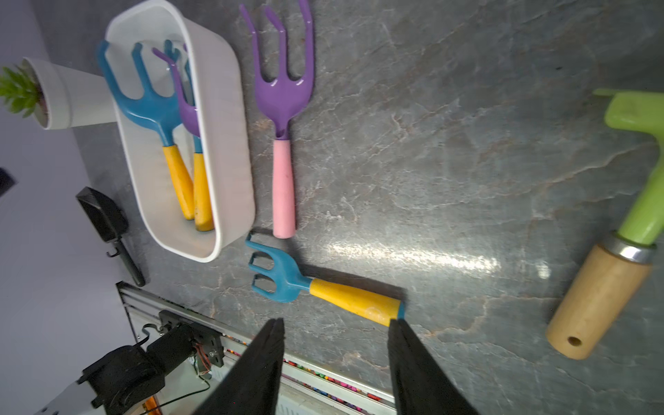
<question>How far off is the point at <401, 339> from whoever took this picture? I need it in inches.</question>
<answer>3.3 in</answer>
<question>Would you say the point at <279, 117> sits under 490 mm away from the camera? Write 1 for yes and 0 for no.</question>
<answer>1</answer>
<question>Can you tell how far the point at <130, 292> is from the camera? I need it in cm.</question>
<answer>58.4 cm</answer>
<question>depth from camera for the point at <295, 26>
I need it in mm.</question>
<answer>222 mm</answer>
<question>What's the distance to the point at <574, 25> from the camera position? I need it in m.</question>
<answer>0.140 m</answer>
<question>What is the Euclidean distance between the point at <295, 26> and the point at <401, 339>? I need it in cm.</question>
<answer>25.3 cm</answer>
